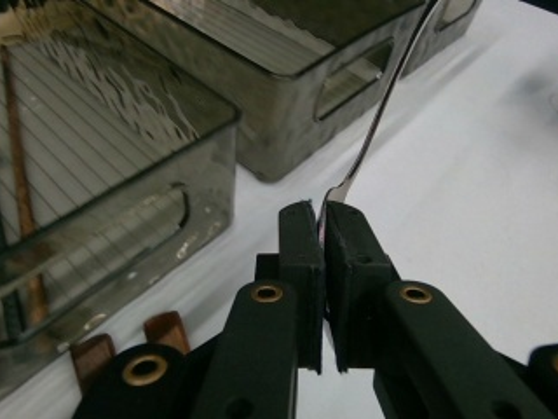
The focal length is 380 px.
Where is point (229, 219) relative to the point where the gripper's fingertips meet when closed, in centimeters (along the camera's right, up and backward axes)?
(-3.8, 0.2, -9.6)

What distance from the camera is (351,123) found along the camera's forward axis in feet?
0.921

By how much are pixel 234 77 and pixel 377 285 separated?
0.496 ft

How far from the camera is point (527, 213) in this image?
25.0 cm

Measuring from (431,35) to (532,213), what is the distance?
0.555 feet

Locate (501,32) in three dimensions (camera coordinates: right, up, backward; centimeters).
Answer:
(24.6, 19.6, -41.1)

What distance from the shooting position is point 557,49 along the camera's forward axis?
400 mm

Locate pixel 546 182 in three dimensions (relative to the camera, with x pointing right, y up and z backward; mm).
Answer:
(195, 20, -271)

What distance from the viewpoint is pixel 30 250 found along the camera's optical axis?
0.114m

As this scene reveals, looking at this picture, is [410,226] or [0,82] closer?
[410,226]

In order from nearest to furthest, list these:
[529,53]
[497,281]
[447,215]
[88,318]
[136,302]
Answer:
[88,318]
[136,302]
[497,281]
[447,215]
[529,53]

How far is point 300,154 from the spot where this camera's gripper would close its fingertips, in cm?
13.6

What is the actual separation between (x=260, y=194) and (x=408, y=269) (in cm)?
9.8

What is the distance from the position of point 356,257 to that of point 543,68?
411 millimetres

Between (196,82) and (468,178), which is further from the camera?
(468,178)

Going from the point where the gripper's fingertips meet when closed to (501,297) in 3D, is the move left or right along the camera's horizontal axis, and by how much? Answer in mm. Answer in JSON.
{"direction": "right", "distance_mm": 114}

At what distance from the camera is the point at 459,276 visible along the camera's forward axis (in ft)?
0.704

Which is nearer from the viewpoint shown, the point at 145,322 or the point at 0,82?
the point at 145,322

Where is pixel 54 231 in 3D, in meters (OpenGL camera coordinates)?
(-0.069, -0.007, -0.117)

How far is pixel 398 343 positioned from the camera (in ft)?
0.213

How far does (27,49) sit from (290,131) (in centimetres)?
23.1

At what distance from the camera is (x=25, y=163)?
0.226m

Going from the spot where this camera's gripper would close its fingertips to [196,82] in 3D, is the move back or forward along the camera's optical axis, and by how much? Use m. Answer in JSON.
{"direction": "forward", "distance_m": 0.057}

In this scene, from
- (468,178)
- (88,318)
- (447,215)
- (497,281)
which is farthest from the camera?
(468,178)

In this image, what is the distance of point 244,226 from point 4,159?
0.149 m

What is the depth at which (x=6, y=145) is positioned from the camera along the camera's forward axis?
0.761 feet

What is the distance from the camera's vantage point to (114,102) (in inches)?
9.77
